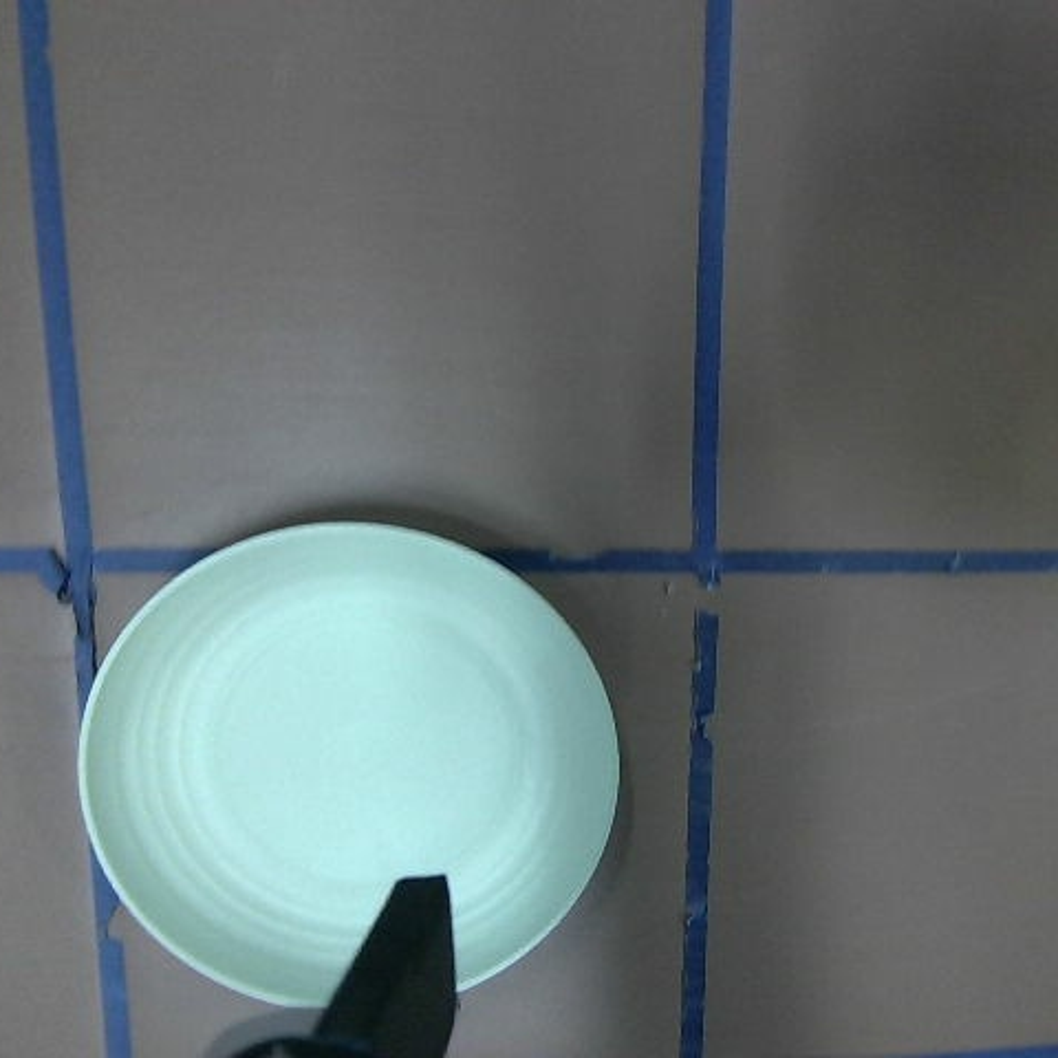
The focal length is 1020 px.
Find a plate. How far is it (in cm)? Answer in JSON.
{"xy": [347, 710], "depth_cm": 41.1}
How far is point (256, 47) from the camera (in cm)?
36.8
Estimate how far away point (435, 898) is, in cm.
14.0
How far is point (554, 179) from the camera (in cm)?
38.8
